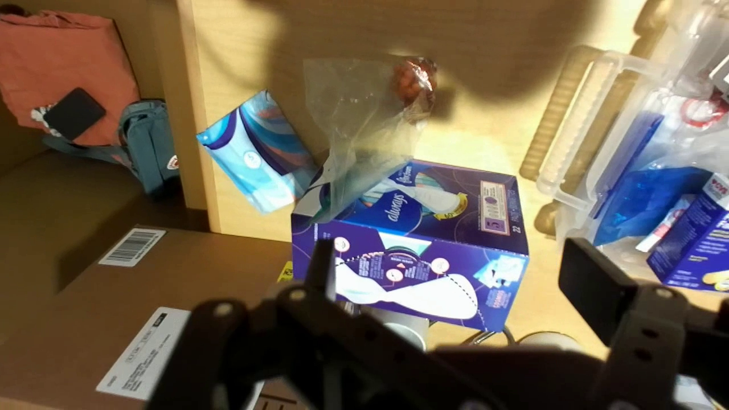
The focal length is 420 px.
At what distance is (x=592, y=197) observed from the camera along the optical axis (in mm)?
391

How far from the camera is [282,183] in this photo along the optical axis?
503 mm

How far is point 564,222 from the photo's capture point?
1.408 feet

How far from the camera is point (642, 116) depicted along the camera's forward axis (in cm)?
35.5

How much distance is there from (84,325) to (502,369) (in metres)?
0.488

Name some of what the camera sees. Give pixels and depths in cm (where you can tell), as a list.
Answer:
- purple box (393,205): 38.3 cm
- clear plastic bag (365,114)
- blue package (258,151): 48.4 cm

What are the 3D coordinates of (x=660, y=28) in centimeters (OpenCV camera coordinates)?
(24.1, -14.7, 34.5)

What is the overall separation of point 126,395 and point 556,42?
495mm

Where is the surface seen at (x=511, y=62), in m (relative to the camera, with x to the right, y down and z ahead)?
(0.132, -0.132, 0.383)

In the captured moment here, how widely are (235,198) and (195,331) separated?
0.473 metres

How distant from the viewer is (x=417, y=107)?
1.333ft

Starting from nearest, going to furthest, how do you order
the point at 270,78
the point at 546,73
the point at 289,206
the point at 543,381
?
1. the point at 543,381
2. the point at 546,73
3. the point at 270,78
4. the point at 289,206

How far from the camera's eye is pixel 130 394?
0.377m

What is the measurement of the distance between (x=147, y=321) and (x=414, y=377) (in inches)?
17.89

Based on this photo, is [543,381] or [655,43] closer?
[543,381]

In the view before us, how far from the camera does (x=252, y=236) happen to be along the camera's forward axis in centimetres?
58.6

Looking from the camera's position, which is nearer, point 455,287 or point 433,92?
point 455,287

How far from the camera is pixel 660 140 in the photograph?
0.363 m
